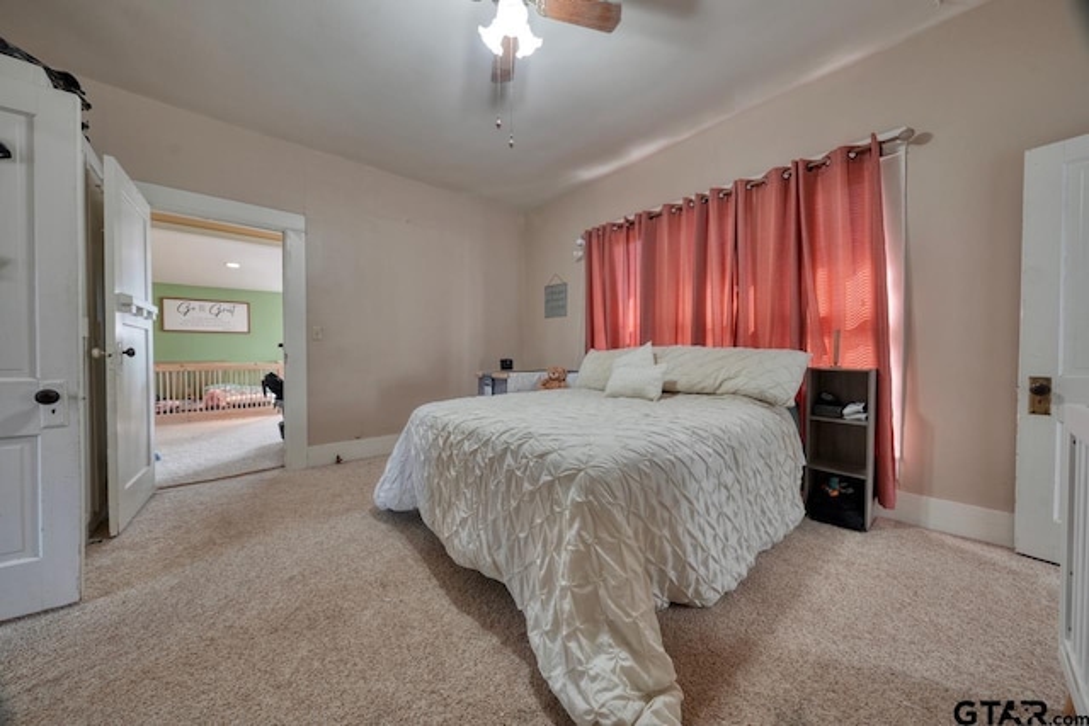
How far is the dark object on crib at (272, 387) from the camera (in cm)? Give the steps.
Endpoints: (275, 372), (274, 405)
Actual size: about 36.2 cm
Size in the image = sqrt((275 - 274)^2 + (405 - 372)^2) = 33 px
Focal length: about 390 px
Depth = focal length * actual size / size in the image = 390 * 36.2 / 33 = 427.8 cm
